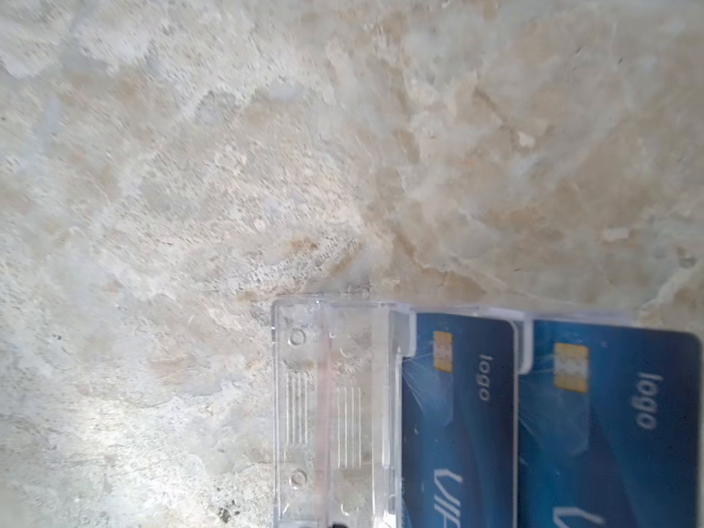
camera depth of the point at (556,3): 215 millimeters
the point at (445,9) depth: 216 millimeters
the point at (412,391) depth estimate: 156 millimeters
